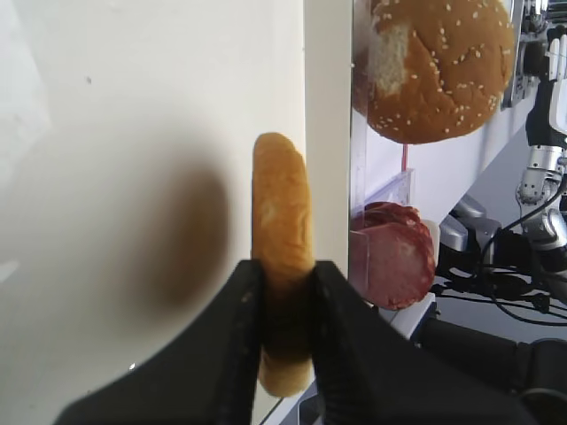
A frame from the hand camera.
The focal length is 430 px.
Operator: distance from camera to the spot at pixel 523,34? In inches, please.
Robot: 35.0 in.
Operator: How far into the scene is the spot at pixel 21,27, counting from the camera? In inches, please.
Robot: 4.5 in.
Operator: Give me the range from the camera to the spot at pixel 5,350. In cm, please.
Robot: 12.3 cm.
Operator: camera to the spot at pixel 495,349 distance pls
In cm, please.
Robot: 41.1 cm.
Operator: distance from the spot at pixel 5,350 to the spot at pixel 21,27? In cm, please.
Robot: 8.9 cm.
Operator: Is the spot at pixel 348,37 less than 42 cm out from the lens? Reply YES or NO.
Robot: YES.
